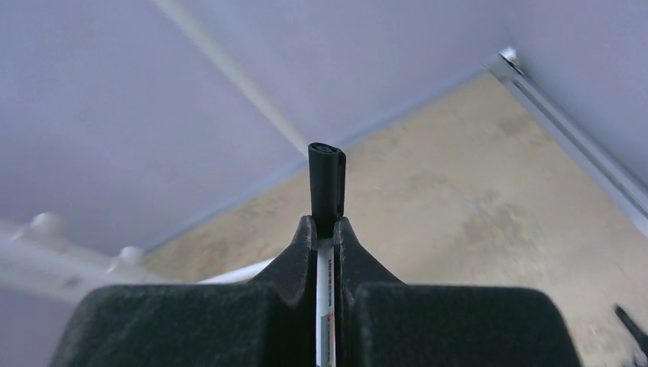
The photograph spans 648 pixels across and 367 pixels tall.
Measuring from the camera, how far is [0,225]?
1.576 feet

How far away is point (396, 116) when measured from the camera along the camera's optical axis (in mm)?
708

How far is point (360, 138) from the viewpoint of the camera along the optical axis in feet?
2.375

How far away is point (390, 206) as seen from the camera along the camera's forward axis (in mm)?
589

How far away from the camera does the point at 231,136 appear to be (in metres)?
0.718

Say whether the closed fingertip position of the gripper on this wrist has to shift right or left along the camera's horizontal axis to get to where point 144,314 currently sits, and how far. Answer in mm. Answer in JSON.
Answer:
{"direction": "left", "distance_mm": 17}

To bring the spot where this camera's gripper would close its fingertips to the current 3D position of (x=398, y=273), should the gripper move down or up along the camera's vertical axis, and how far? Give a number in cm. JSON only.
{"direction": "down", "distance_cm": 10.6}

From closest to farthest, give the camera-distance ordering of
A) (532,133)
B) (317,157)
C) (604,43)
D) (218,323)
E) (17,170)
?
1. (218,323)
2. (317,157)
3. (604,43)
4. (532,133)
5. (17,170)

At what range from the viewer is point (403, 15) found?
581mm

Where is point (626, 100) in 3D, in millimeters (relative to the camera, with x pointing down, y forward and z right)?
(-109, 410, 370)

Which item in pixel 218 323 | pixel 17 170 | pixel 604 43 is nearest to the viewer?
pixel 218 323

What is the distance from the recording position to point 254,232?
2.399 ft

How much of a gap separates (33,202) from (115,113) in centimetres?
36.0

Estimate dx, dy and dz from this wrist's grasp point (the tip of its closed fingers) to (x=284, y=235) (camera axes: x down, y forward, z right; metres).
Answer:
(0.070, 0.534, -0.091)

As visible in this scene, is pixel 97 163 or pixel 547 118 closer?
pixel 547 118

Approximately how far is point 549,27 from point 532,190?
0.826 feet

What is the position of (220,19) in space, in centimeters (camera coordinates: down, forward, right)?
(-27.8, 54.3, -18.1)

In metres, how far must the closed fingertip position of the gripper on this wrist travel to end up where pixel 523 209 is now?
0.427

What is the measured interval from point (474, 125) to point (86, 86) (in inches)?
27.83

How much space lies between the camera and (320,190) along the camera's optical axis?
132mm

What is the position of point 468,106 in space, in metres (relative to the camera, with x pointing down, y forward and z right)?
(-0.153, 0.622, 0.261)

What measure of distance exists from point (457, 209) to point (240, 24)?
0.468m

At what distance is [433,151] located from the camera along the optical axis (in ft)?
1.995

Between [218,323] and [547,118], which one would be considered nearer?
[218,323]

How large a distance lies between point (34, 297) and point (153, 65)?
0.652 meters

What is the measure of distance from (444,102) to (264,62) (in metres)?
0.357

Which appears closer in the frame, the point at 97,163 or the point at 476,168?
the point at 476,168
